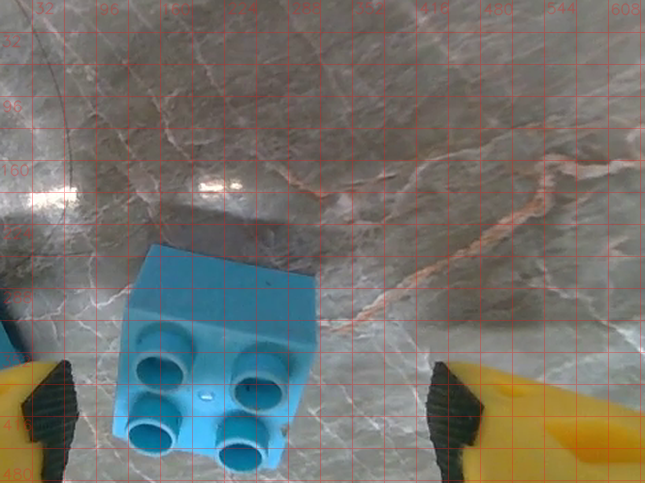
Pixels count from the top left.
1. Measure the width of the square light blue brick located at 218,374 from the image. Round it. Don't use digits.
Three centimetres
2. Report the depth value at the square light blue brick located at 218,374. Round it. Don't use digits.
Nine centimetres
